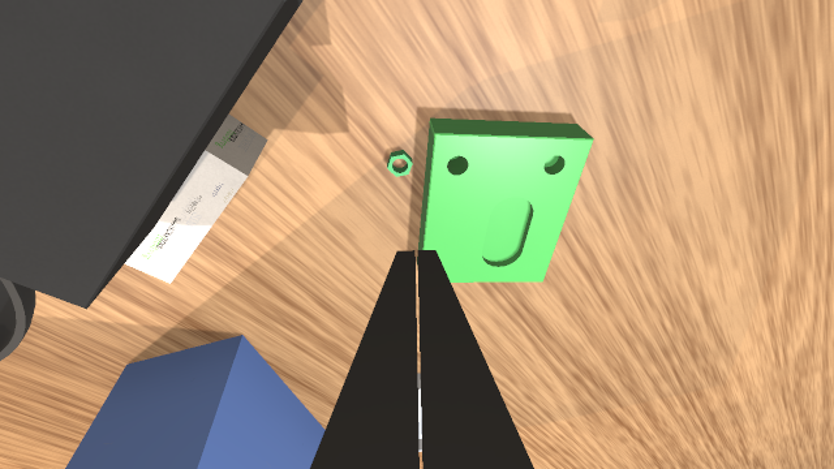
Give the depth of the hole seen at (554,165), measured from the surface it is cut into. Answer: 7 millimeters.
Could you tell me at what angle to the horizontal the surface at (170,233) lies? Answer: 0 degrees.
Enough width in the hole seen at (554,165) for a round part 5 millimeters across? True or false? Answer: True.
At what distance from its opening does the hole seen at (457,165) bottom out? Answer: 15 millimeters.
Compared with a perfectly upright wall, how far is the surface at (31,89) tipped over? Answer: 78 degrees.
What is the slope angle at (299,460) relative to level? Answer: 90 degrees.
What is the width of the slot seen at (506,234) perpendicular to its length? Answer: 20 millimeters.
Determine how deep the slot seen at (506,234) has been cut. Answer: 4 millimeters.
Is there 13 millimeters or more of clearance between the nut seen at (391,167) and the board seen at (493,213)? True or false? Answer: False.
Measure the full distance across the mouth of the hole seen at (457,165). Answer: 9 millimeters.
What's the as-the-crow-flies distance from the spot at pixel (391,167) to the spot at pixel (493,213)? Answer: 50 millimeters.
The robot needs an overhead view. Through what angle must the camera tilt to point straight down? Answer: 37 degrees.
